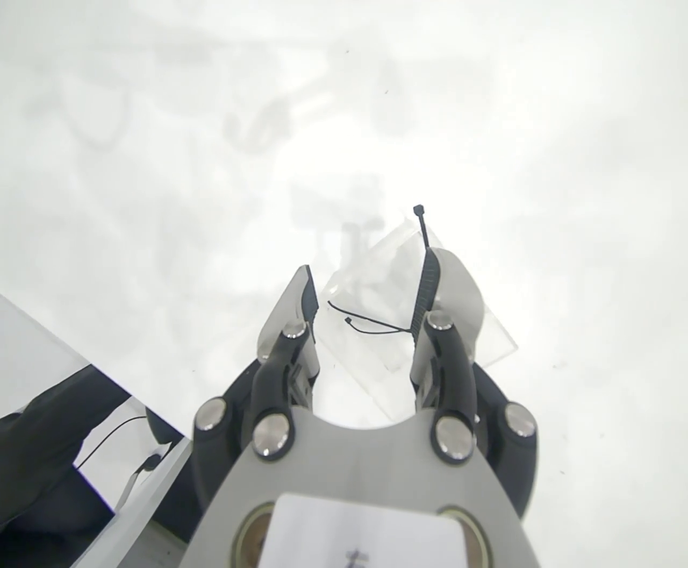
Seen from the camera, the surface at (556, 205) lies at a depth of 15.8 centimetres.
Seen from the camera, the table at pixel (160, 160) lies at a depth of 17.1 centimetres.
Seen from the camera, the surface at (107, 216) lies at a depth of 18.1 centimetres.
